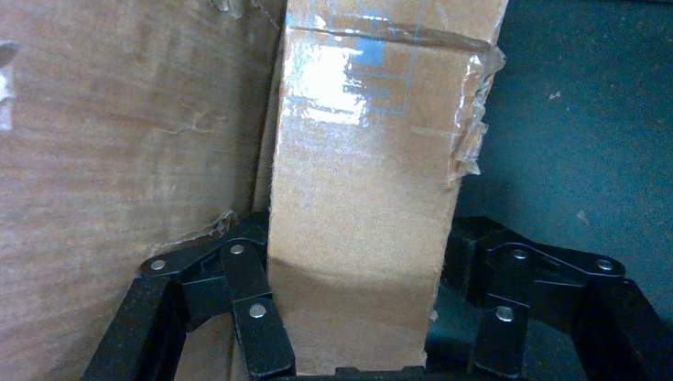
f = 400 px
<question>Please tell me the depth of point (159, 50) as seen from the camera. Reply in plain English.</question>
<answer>4.0 inches from the camera.</answer>
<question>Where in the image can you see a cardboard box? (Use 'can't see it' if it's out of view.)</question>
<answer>(372, 146)</answer>
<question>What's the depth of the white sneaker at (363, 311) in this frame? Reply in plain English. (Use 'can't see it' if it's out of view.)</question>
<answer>can't see it</answer>
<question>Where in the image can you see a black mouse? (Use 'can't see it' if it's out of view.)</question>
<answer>can't see it</answer>
